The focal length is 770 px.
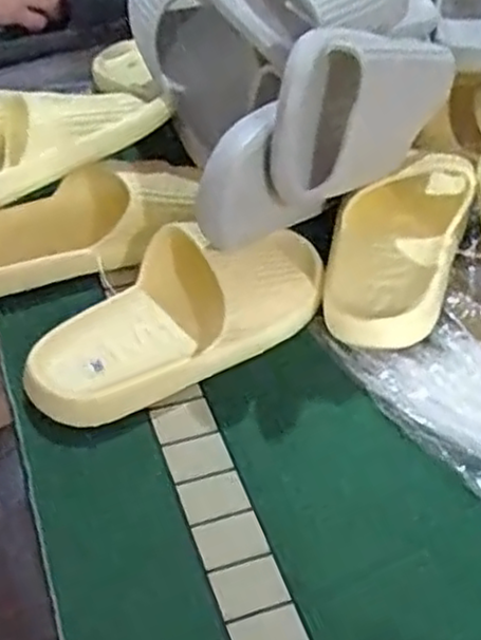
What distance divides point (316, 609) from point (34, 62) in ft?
2.028

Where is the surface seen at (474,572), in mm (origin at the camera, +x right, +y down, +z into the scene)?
(131, 142, 424)

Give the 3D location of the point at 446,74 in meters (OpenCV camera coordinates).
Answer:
(0.138, -0.164, 0.537)

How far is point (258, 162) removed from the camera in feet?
1.609

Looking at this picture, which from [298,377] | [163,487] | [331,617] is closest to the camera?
[331,617]

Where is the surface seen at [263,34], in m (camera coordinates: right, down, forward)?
(0.015, -0.188, 0.525)

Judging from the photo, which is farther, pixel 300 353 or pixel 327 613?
pixel 300 353

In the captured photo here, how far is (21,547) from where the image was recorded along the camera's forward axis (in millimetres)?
467

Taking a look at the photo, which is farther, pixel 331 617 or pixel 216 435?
pixel 216 435

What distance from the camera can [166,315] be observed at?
54.4cm

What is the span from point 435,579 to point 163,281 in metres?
0.274

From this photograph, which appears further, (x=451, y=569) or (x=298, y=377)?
(x=298, y=377)

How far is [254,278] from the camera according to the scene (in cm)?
53.4

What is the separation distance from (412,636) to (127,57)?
0.635m

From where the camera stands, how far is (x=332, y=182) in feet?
1.753

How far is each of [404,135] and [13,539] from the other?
38.0 centimetres

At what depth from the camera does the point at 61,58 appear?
2.640ft

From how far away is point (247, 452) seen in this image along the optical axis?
0.478m

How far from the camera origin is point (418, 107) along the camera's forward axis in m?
0.540

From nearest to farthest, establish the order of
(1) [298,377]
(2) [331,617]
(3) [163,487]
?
(2) [331,617], (3) [163,487], (1) [298,377]

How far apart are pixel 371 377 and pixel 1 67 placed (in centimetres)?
51.5

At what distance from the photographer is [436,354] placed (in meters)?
0.525

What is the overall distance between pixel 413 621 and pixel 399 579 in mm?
24
